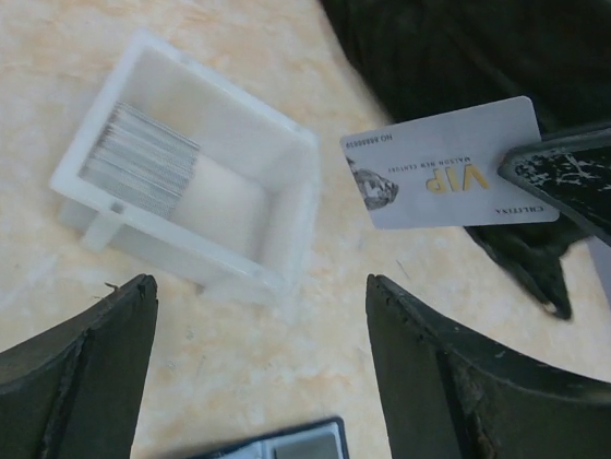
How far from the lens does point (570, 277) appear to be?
642 mm

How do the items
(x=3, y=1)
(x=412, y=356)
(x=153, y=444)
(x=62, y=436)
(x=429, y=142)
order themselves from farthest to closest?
(x=3, y=1) → (x=153, y=444) → (x=429, y=142) → (x=412, y=356) → (x=62, y=436)

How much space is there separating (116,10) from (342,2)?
24.2 centimetres

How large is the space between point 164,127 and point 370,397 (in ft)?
0.901

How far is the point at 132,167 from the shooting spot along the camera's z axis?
0.252 meters

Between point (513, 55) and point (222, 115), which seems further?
point (513, 55)

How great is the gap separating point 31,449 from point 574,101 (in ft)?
1.545

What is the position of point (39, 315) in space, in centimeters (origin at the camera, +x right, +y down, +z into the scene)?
(-16.2, 5.2, 27.1)

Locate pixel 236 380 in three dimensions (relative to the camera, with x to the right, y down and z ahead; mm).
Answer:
(-50, 108, 334)

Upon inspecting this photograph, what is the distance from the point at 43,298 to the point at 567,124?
0.444 metres

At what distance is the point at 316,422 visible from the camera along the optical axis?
14.25 inches

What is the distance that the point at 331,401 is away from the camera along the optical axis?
376 mm

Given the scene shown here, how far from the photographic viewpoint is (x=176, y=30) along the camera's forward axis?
392 millimetres

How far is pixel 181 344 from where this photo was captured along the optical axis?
31.8 centimetres

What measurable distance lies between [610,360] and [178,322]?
581 millimetres

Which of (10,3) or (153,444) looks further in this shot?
(10,3)

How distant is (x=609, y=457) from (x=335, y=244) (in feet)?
1.220

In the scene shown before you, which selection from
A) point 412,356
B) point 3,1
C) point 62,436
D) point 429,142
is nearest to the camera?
point 62,436

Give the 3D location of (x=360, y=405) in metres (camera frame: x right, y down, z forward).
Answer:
(0.044, 0.144, 0.391)

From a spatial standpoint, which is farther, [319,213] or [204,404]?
[319,213]

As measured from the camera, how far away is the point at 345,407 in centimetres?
38.2

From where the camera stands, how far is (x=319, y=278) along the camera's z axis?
403 mm

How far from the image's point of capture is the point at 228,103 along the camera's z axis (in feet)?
1.017
